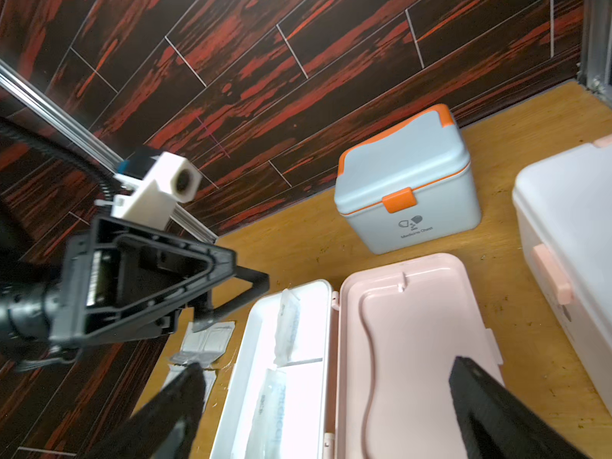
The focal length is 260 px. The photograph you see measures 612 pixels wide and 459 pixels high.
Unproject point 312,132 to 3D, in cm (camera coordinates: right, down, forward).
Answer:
(2.1, -23.8, 67.4)

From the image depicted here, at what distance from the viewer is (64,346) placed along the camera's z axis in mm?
160

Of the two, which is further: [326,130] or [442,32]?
[326,130]

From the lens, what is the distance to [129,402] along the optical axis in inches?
29.74

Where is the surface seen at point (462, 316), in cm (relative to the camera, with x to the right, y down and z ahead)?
(17.1, 8.8, 26.7)

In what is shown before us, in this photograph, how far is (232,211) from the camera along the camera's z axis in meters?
0.958

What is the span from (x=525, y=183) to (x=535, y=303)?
16.0cm

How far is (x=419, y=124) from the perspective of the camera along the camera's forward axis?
409 mm

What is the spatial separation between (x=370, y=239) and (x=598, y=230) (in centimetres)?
31.2

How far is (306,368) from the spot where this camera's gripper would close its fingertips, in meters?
0.262

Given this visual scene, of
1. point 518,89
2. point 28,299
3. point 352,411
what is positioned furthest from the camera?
point 518,89

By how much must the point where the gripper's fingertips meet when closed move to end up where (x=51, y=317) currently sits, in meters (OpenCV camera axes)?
(-0.165, 0.001, 0.076)

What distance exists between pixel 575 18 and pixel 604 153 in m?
0.437

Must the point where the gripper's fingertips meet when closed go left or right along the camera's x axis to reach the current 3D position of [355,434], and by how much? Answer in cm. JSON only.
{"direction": "right", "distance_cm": 4.3}

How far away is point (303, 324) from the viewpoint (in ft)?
1.235

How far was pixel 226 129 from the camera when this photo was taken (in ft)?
2.342

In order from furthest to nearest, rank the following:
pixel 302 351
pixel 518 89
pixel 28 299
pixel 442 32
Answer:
pixel 518 89 > pixel 442 32 > pixel 302 351 > pixel 28 299

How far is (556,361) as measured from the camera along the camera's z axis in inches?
10.49

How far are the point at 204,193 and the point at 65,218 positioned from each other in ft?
1.171

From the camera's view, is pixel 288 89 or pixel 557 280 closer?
pixel 557 280

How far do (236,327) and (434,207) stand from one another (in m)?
0.507

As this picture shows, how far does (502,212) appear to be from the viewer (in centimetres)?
40.0

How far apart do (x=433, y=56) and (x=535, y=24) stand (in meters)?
0.180

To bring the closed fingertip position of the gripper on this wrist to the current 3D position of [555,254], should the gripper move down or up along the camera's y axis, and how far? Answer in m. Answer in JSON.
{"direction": "up", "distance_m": 0.030}

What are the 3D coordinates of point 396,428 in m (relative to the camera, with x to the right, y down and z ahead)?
(0.090, 0.182, 0.247)

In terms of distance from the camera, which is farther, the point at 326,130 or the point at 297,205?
the point at 297,205

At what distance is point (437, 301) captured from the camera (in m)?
0.292
